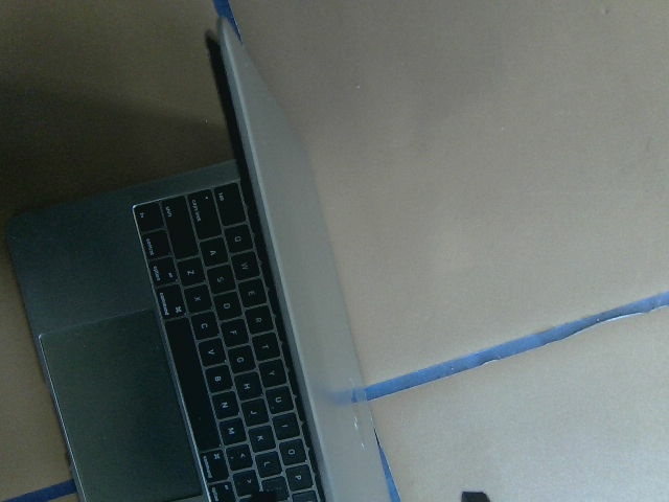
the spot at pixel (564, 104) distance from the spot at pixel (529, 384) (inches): 7.5
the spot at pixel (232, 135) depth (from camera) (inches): 4.7
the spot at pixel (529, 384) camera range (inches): 13.2
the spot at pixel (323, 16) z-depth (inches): 12.8
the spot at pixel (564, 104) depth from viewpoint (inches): 12.7
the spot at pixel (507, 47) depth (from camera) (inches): 12.6
